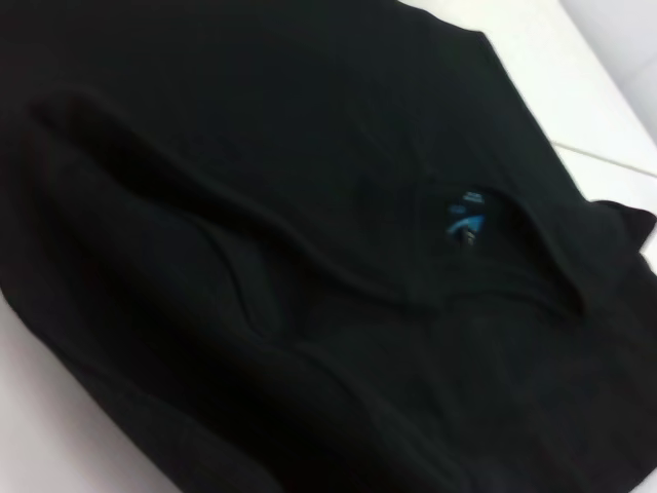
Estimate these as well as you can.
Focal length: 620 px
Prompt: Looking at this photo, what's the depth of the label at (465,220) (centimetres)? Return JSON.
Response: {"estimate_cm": 40}

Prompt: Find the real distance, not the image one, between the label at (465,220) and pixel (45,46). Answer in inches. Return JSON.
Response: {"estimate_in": 10}

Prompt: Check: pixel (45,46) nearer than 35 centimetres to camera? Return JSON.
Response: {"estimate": true}

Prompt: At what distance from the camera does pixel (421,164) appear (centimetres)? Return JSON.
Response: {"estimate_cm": 41}

